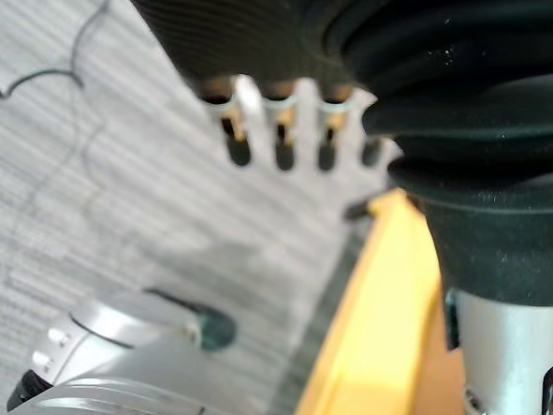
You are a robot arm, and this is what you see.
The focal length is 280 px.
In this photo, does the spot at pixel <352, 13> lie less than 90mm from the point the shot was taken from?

Yes.

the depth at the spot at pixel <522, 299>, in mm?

54

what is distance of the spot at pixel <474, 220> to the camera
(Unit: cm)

5.2

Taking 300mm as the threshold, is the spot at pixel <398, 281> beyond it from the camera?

Yes.

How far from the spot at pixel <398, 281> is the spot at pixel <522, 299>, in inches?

17.8

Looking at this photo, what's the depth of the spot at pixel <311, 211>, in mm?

655

